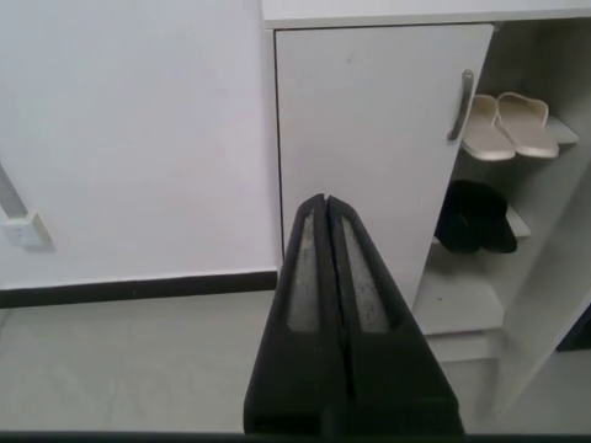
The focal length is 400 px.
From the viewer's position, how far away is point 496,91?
33.08 inches

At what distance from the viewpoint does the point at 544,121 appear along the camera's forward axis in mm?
685

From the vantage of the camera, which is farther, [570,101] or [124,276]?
[124,276]

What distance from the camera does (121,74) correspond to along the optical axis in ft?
2.457

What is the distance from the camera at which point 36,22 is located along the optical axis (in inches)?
26.91

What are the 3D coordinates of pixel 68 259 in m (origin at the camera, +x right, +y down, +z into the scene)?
(-0.577, 0.095, 1.022)

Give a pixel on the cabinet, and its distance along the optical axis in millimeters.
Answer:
[379,147], 558 millimeters

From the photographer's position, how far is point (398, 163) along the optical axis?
0.579 meters

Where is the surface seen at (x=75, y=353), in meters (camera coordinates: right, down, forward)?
(-0.557, 0.336, 1.015)

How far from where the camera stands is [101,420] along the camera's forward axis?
2.966 feet

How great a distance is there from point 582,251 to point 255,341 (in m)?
0.735

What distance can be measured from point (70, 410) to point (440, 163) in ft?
3.129

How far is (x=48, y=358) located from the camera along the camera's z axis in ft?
3.300

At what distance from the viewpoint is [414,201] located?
0.628 meters

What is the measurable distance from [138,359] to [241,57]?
2.474 ft

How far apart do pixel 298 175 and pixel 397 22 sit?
22.3 cm

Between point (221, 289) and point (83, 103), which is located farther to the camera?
point (221, 289)

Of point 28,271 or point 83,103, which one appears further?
point 28,271
